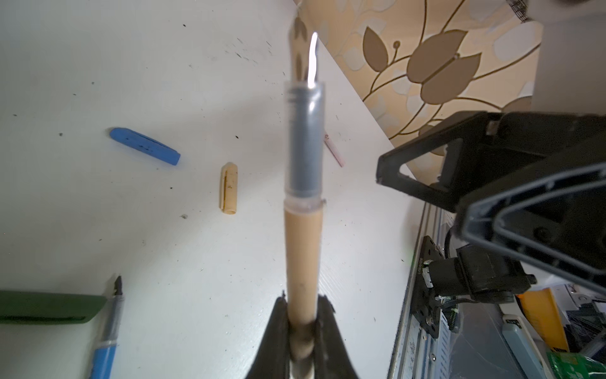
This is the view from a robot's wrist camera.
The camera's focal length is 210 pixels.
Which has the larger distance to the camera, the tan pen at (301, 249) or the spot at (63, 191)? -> The spot at (63, 191).
